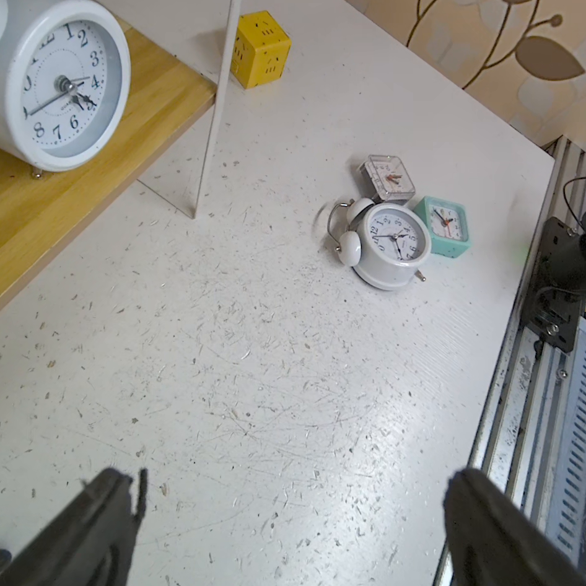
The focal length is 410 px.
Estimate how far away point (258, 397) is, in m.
0.372
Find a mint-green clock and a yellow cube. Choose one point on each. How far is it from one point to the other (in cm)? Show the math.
Mint-green clock: pixel (445, 215), depth ≈ 51.3 cm
Yellow cube: pixel (263, 43), depth ≈ 50.3 cm
Offset in the image plane ≈ 29.7 cm
Depth offset = 51.3 − 50.3 = 1.0 cm
Distance = √(offset in the image plane² + depth offset²) = √(29.7² + 1.0²) = 29.7 cm
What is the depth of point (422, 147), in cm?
59.9
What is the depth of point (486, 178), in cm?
61.2
